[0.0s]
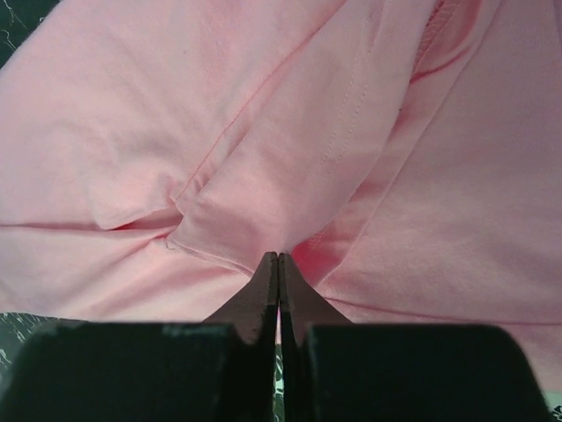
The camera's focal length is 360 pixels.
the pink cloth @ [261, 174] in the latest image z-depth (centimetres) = 16.4
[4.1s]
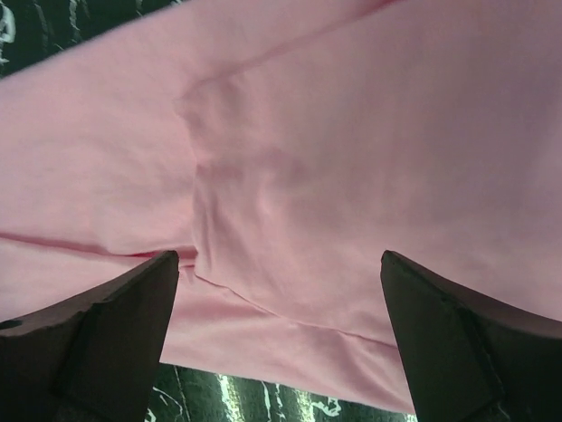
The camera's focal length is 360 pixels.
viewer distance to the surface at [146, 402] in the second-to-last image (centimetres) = 3.0
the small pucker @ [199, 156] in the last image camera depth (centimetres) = 19.5
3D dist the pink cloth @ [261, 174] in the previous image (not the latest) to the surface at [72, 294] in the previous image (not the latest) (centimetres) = 28.7
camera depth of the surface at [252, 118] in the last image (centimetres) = 17.8
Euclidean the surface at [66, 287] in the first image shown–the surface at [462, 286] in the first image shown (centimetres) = 35.3
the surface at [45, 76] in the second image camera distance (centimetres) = 21.4
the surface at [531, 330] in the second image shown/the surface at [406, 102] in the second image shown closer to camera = surface at [531, 330] in the second image shown
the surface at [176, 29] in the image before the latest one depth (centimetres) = 17.0
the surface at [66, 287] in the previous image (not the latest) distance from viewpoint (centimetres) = 34.8
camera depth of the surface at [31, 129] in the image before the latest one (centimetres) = 25.6
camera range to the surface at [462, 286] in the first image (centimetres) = 16.3
